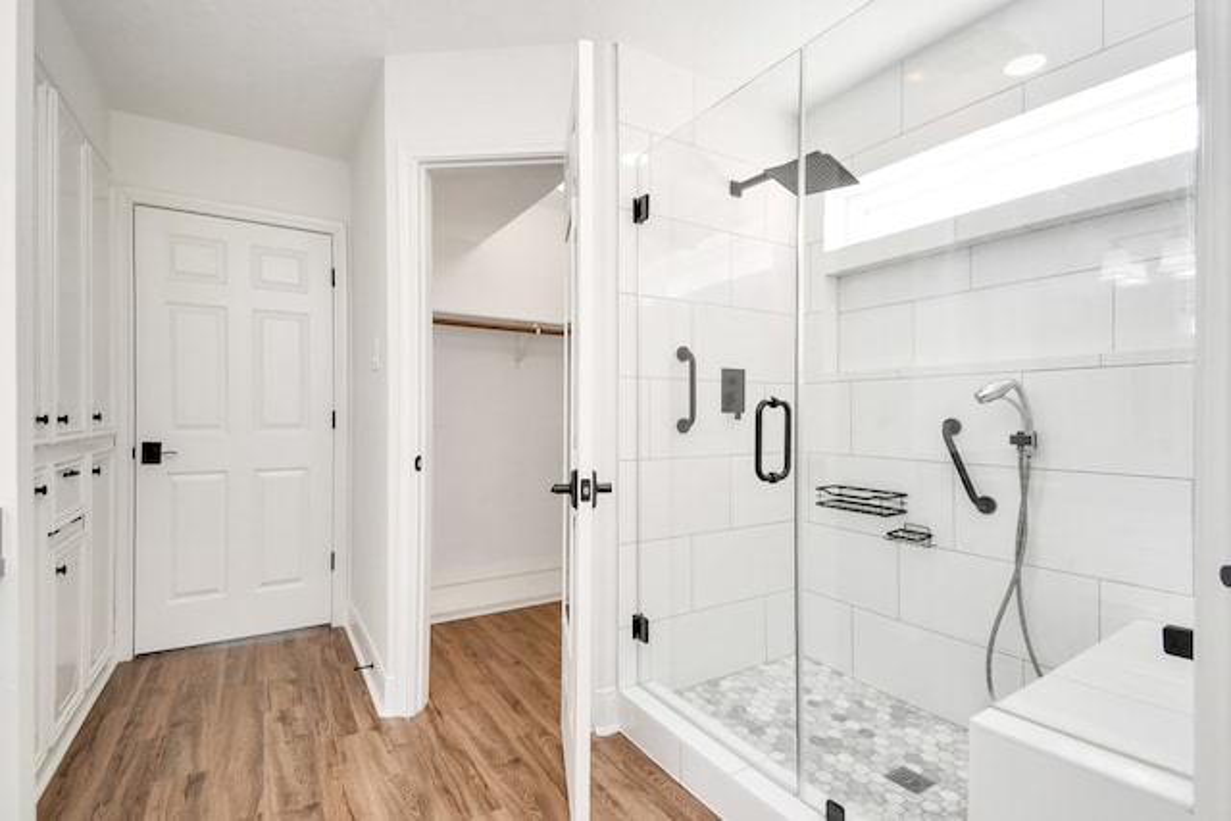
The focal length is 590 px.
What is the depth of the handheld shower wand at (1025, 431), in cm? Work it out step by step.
Endpoints: (980, 388), (1034, 453)
Real size ≈ 23.0 cm
Size in the image = √((1034 - 980)² + (453 - 388)²) = 85 px
Distance from the camera = focal length × real size / size in the image = 590 × 23.0 / 85 = 159.6 cm
